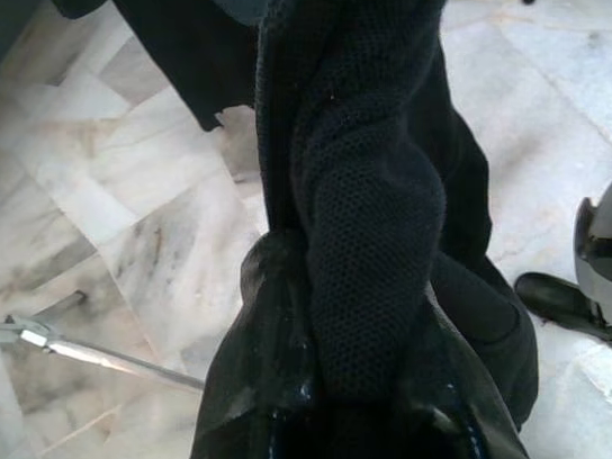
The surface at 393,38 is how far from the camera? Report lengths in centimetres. 6 cm.
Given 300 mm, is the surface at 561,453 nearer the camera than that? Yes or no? No.
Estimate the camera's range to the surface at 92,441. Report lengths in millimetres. 895 mm.
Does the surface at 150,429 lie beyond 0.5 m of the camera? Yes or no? Yes.
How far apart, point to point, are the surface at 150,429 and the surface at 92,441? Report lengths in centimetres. 13 cm.
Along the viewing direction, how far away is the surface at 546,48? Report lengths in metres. 0.92 m.
